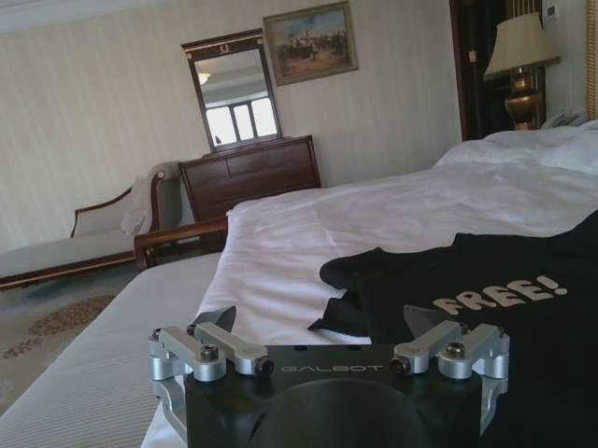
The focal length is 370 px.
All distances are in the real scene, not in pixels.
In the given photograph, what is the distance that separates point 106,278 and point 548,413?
3.53 metres

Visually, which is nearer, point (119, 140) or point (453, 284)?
point (453, 284)

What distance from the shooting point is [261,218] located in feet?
4.41

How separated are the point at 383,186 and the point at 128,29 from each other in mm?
3048

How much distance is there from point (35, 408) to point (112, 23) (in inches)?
136.60

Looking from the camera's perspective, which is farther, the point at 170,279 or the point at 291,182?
the point at 291,182

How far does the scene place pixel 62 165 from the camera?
344.4 centimetres

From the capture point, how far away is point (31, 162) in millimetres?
3411

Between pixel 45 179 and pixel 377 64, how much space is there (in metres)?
3.33

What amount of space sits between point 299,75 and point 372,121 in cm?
82.9

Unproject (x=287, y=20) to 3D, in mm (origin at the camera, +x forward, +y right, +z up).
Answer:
(3323, -125, 1904)

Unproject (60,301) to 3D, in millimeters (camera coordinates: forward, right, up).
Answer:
(2882, -1898, -571)

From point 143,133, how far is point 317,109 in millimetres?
1657

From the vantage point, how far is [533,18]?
2191 mm

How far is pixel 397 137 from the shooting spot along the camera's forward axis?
3656 millimetres

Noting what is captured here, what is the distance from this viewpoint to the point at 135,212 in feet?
10.20

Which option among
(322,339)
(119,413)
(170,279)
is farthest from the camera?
(170,279)

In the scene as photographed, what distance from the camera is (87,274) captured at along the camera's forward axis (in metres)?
3.48

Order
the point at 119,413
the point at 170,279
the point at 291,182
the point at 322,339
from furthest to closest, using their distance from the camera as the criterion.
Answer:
the point at 291,182, the point at 170,279, the point at 119,413, the point at 322,339

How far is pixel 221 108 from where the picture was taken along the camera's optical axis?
3.43 meters

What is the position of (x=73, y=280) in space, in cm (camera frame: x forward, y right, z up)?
(340.2, -211.6, -47.3)

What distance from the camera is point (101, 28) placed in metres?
3.22
